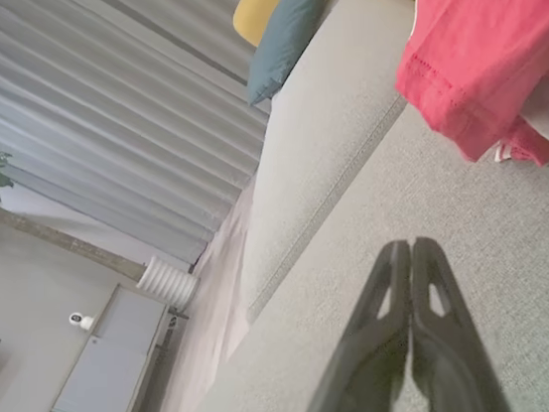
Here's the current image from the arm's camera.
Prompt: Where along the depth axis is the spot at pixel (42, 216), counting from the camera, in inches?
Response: 159.3 in

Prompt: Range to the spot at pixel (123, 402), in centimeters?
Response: 275.0 cm

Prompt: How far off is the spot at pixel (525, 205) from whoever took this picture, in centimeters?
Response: 19.6 cm

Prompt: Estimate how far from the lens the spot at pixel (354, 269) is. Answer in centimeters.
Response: 32.6 cm

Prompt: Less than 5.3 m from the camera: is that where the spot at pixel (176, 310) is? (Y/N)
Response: Y

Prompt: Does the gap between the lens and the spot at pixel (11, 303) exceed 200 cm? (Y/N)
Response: Y

